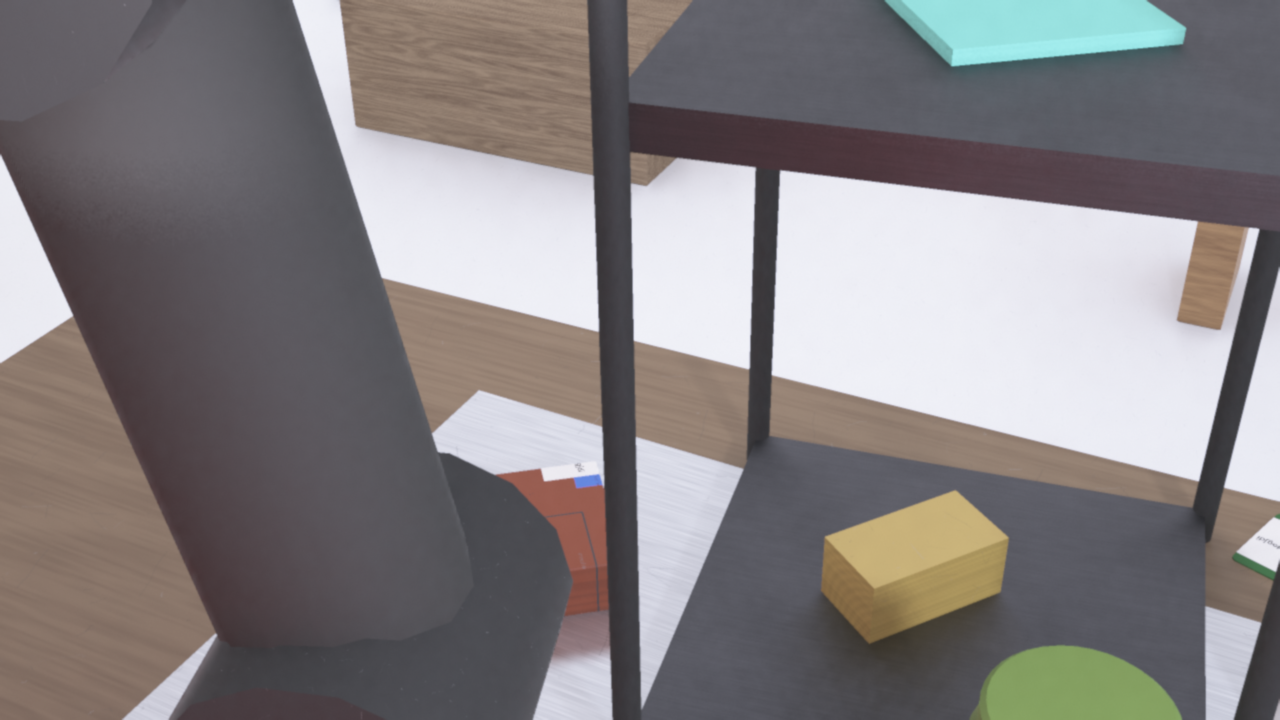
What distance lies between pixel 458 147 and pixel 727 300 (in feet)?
2.417

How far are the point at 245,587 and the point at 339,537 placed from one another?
0.031m

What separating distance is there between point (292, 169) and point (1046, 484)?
54.2 centimetres

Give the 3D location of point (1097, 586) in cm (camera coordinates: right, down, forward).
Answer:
(22.5, 11.2, 73.0)

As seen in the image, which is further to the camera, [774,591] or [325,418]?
[774,591]

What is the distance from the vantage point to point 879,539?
2.327 ft

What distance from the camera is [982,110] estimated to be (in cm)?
47.4

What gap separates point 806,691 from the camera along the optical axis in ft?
2.210

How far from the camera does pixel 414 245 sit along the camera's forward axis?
2.444 meters

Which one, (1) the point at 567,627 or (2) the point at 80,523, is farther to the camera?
(2) the point at 80,523

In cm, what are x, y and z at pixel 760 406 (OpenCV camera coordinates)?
(6.7, 2.6, 82.3)

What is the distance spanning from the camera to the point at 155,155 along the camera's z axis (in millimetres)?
344

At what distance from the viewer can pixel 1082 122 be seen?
0.465 m

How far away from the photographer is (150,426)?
1.275 ft

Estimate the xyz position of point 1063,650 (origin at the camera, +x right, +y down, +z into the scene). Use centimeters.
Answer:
(14.7, 10.1, 51.6)

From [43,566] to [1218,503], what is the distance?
0.616 meters

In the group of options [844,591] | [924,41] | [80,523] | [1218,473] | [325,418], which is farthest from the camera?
[80,523]

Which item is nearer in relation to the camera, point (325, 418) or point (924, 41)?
point (325, 418)

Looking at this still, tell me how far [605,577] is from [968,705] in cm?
18.4

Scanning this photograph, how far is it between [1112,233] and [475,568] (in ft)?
7.102

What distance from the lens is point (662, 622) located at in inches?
29.08

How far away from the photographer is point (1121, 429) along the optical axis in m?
1.982

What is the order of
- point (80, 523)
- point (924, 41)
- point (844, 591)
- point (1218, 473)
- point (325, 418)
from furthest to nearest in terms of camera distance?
point (80, 523), point (1218, 473), point (844, 591), point (924, 41), point (325, 418)
